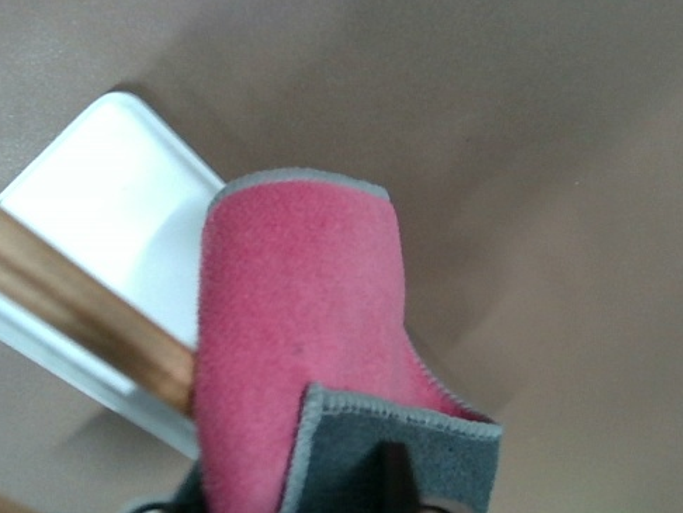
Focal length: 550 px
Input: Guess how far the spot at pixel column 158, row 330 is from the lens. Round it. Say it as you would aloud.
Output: Twenty-two centimetres
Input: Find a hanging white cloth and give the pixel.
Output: Not visible
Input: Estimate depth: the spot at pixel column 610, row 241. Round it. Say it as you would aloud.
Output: Twenty-eight centimetres
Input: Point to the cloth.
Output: column 301, row 349
